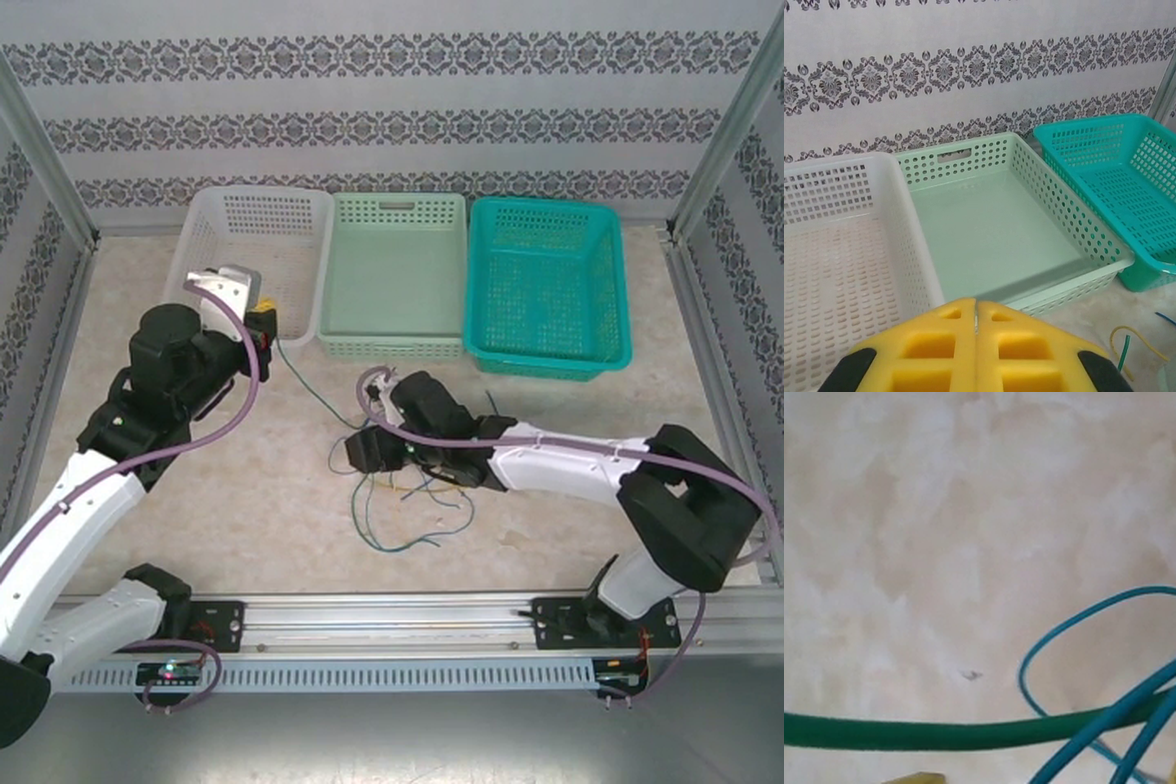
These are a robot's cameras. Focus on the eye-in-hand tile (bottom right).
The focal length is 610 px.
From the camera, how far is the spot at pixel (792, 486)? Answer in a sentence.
Relative to the camera, the spot at pixel (792, 486) sits at a depth of 29.1 centimeters.
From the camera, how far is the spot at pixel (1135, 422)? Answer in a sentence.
Relative to the camera, the spot at pixel (1135, 422) sits at a depth of 19.2 centimeters.
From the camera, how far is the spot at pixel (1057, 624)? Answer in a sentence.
Relative to the camera, the spot at pixel (1057, 624) sits at a depth of 19.3 centimeters.
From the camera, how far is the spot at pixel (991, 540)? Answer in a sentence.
Relative to the camera, the spot at pixel (991, 540) sits at a depth of 21.6 centimeters.
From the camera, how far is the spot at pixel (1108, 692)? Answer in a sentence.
Relative to the camera, the spot at pixel (1108, 692) sits at a depth of 17.7 centimeters.
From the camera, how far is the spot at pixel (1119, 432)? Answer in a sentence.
Relative to the camera, the spot at pixel (1119, 432) sits at a depth of 19.5 centimeters.
